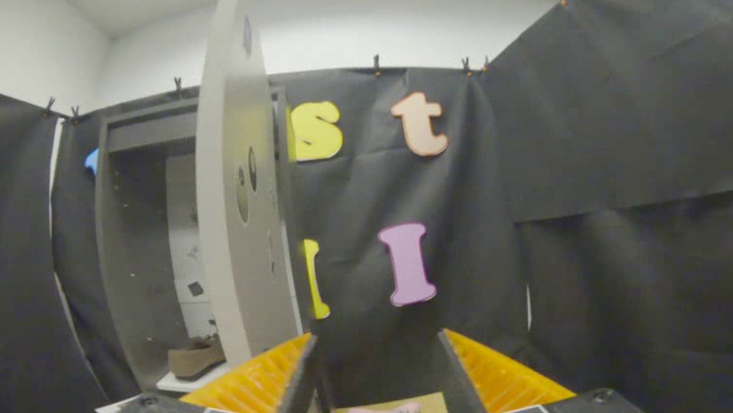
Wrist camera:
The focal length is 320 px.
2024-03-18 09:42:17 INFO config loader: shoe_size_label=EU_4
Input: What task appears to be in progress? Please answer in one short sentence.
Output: The gripper appears to be working at an open cabinet with a shoe inside, possibly to store or retrieve footwear.
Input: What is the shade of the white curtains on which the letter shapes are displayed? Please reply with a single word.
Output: Black
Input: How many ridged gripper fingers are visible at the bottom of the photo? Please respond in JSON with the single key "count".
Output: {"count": 2}
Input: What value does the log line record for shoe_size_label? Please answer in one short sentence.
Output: The log line records the shoe_size_label value as EU_4.
Input: If I'm looking through this camera, how far away is pixel (166,256) in millimeters?
Output: 693 millimeters
Input: Estimate the camera's range to pixel (390,310). In millimeters, please.
Output: 1044 millimeters
Input: Identify the one closer to the camera: the grey shoe cabinet @ (129,250) or pixel (359,301).
Output: the grey shoe cabinet @ (129,250)
Input: From the camera's point of view, which is nearer: pixel (179,43) or pixel (130,278)?
Output: pixel (130,278)
